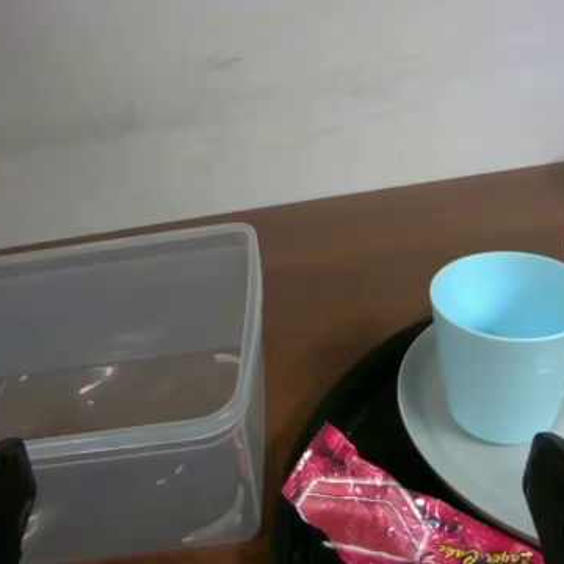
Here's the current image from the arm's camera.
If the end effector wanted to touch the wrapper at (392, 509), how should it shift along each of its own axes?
5.2 centimeters right / 12.9 centimeters down / 9.7 centimeters forward
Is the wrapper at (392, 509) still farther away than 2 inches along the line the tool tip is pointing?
yes
